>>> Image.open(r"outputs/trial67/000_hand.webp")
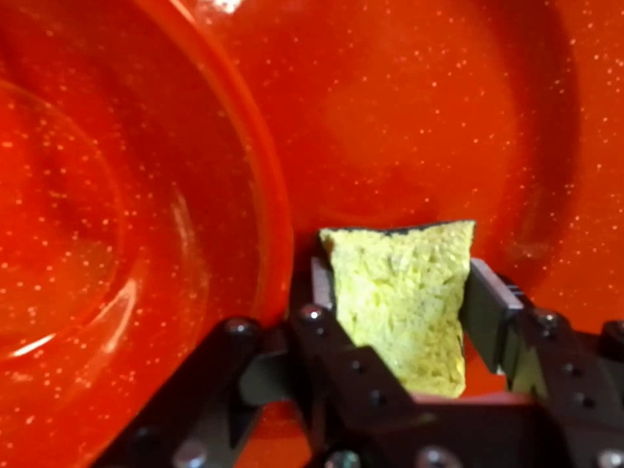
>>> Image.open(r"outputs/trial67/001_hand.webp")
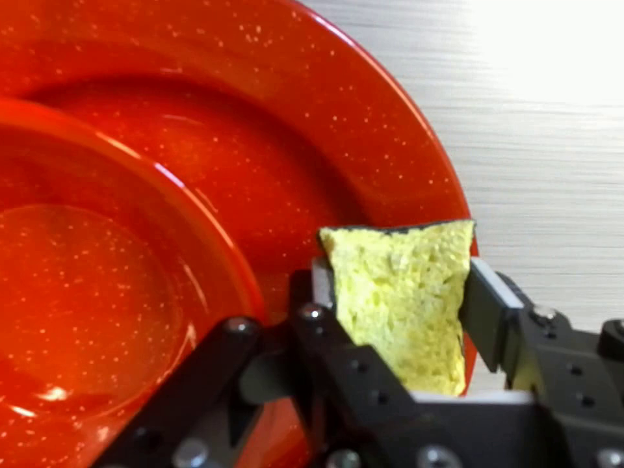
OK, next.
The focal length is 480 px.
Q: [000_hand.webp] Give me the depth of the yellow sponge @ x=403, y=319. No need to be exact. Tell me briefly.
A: Close to 6 inches.
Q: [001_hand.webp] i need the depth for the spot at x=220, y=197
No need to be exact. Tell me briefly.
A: 7 inches, roughly.
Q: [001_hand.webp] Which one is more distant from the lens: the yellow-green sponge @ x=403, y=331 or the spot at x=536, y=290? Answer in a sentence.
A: The spot at x=536, y=290 is farther.
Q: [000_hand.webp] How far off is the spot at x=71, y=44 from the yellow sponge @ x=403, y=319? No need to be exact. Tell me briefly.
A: Around 5 inches.
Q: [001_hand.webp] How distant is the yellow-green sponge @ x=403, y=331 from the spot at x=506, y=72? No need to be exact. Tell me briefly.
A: Roughly 4 inches in a straight line.
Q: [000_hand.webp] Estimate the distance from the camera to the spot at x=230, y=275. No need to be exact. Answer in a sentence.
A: It's roughly 6 inches from the lens.
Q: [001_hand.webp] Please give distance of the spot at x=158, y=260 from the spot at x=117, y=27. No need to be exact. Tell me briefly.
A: Just about 3 inches.
